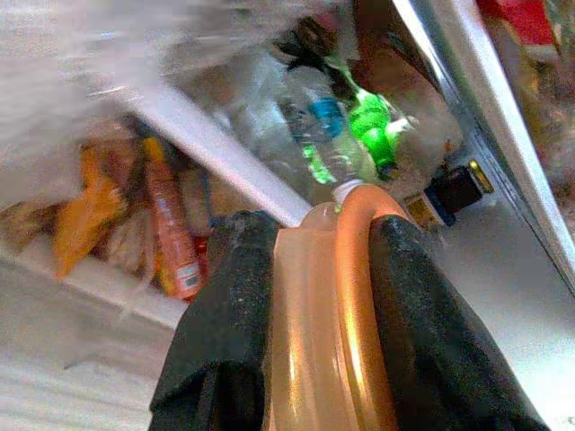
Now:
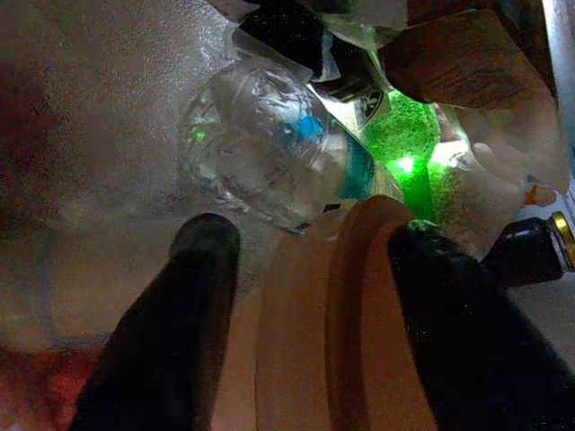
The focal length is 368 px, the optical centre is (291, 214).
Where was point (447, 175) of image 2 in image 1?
[397, 136]
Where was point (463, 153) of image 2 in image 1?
[404, 124]
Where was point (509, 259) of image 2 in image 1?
[448, 192]
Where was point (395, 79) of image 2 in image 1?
[358, 82]
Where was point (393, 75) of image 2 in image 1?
[357, 80]
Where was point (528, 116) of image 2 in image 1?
[425, 93]
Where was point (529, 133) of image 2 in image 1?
[430, 103]
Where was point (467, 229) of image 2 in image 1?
[412, 164]
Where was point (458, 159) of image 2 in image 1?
[402, 127]
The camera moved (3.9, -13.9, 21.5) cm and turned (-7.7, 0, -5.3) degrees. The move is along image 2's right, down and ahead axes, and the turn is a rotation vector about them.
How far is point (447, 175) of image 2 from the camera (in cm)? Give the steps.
In image 1: (397, 136)
Lens distortion: small
Corrected for the turn = (397, 136) rotated by (7.7, 0, 5.3) degrees = (410, 93)
Parallax in y = 93 - 175 = -82 px
Pixels from centre = 93 - 214 = -121 px
Depth = (focal length * move down - pixels from centre * move ahead) / parallax = (368 * (-13.9) - (-121) * 21.5) / (-82) = (-5115.2 - (-2601.5)) / (-82) = -2513.7 / (-82) = 30.7 cm
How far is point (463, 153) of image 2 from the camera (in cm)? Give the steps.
In image 1: (404, 124)
Lens distortion: small
Corrected for the turn = (404, 124) rotated by (7.7, 0, 5.3) degrees = (419, 81)
Parallax in y = 81 - 153 = -72 px
Pixels from centre = 81 - 214 = -133 px
Depth = (focal length * move down - pixels from centre * move ahead) / parallax = (368 * (-13.9) - (-133) * 21.5) / (-72) = (-5115.2 - (-2859.5)) / (-72) = -2255.7 / (-72) = 31.3 cm
